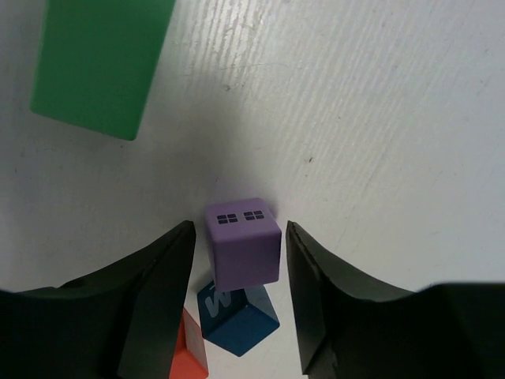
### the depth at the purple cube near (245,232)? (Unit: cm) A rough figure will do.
The depth is 13 centimeters.

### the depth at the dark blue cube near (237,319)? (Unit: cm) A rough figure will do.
The depth is 15 centimeters.

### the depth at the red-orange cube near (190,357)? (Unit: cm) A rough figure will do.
The depth is 15 centimeters.

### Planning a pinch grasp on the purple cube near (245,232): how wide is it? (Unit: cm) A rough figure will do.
Approximately 3 centimeters.

